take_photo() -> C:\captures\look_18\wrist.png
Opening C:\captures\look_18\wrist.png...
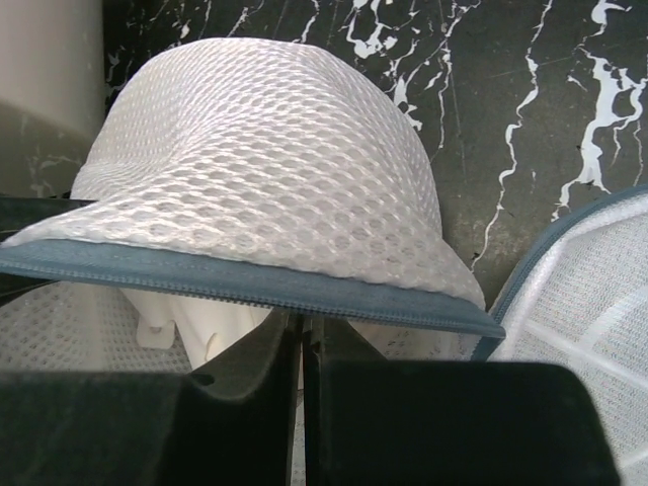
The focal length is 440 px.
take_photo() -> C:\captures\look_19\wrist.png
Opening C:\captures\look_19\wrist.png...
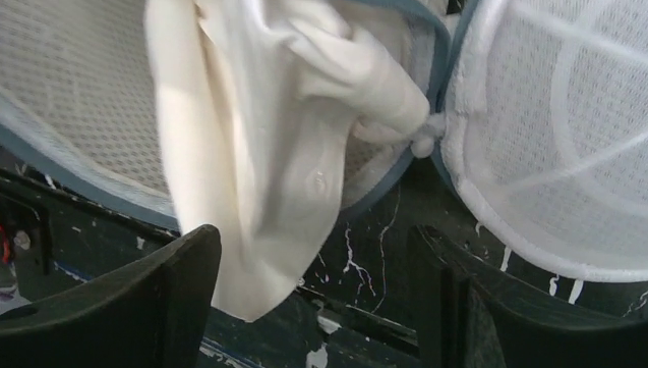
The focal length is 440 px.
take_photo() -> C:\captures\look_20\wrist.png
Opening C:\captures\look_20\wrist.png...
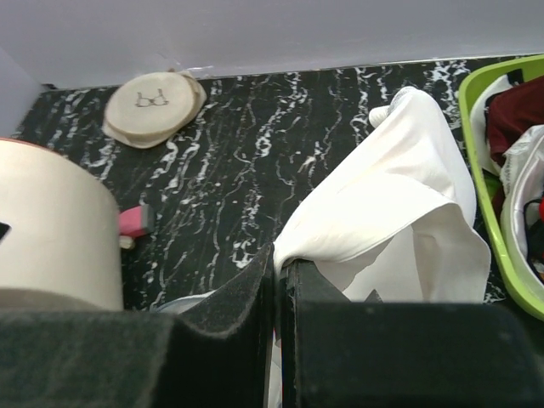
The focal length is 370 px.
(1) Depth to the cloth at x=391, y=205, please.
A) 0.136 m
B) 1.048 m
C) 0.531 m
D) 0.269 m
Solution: A
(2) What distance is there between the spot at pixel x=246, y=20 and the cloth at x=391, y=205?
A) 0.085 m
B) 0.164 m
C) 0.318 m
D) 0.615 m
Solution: D
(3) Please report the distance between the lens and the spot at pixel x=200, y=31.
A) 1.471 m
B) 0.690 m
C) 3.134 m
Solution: B
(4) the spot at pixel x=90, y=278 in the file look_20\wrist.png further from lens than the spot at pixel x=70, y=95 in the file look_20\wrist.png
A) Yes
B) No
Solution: B
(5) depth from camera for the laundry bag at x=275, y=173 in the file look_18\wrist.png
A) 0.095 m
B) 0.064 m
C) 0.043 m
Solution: A
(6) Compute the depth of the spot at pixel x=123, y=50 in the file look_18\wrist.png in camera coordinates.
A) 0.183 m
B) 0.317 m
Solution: B
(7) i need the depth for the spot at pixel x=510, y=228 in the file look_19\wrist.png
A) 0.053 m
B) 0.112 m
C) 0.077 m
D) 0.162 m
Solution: D
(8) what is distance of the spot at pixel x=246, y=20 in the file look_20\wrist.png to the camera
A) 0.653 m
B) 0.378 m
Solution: A
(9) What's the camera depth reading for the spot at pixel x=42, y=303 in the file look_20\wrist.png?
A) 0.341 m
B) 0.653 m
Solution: A
